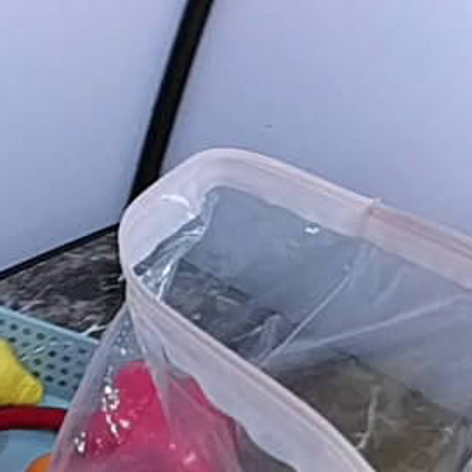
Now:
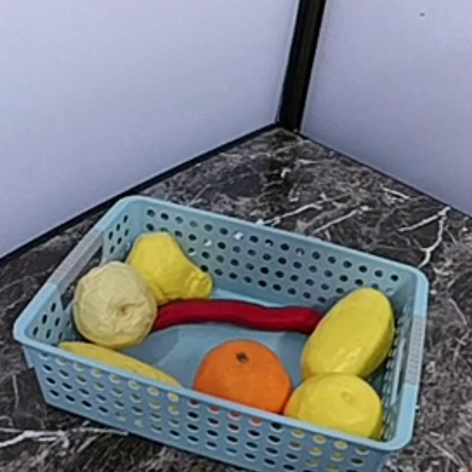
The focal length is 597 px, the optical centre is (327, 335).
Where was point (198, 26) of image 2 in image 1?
[52, 127]
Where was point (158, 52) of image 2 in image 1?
[11, 151]
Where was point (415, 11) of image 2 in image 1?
[262, 123]
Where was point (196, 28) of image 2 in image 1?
[50, 128]
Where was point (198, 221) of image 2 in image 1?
[32, 329]
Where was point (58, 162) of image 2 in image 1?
out of view
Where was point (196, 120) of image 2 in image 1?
[43, 218]
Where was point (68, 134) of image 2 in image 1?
out of view
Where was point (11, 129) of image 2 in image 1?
out of view
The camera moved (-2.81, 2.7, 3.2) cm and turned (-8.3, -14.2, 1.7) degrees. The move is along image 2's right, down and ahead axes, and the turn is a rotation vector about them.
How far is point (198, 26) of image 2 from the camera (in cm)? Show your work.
In image 1: (52, 127)
Lens distortion: too large to triangulate
Depth ≈ 66.4 cm
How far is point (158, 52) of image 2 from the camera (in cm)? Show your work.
In image 1: (11, 151)
Lens distortion: too large to triangulate
Depth ≈ 63.5 cm
